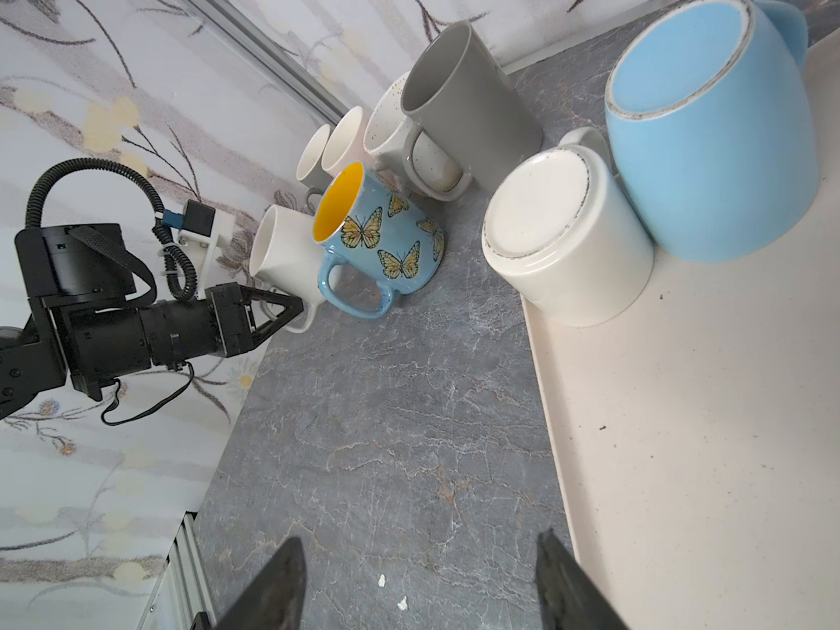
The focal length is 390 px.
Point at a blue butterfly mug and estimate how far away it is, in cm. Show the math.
Pixel: (376, 234)
Edge pixels: (317, 211), (419, 288)
Span in the image = sqrt((419 - 317)^2 + (288 - 211)^2) = 128 px
Actual span ≈ 13.0 cm
Depth = focal length * actual span / span in the image = 390 * 13.0 / 128 = 39.6 cm
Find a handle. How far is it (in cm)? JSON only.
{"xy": [798, 35], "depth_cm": 18.1}
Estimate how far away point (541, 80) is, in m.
0.41
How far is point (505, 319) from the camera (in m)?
0.33
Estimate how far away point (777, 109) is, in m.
0.16
